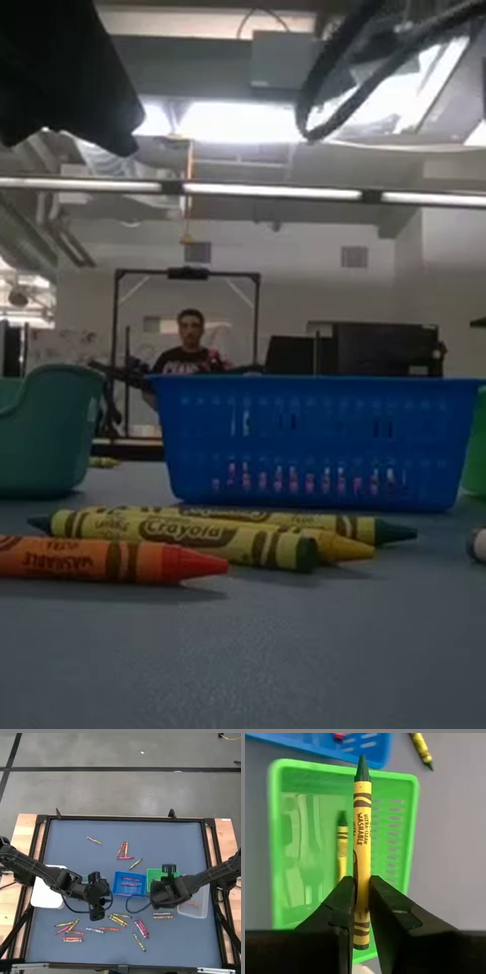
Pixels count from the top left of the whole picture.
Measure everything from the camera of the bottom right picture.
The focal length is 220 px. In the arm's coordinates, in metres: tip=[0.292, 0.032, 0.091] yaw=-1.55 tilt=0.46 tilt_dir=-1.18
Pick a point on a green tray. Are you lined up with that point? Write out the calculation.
Green tray: pixel (389, 821)
Spot straight below the gripper: (306, 853)
Error right in the picture ~ 0.072 m
Error up in the picture ~ 0.029 m
Picture right, in the arm's axes = (cos(yaw), sin(yaw)) = (cos(-1.55), sin(-1.55)) = (0.021, -1.000)
Picture up, in the arm's axes = (-sin(yaw), cos(yaw)) = (1.000, 0.021)
Move = error right * picture right + error up * picture up = 0.072 * (0.021, -1.000) + 0.029 * (1.000, 0.021) = (0.031, -0.071) m
New position = tip + move = (0.292, 0.032) + (0.031, -0.071) = (0.323, -0.039) m
Length of the move = sqrt(0.031**2 + (-0.071)**2) = 0.077 m
Lined up (within 0.02 m)? 0.077 >= 0.02, so no
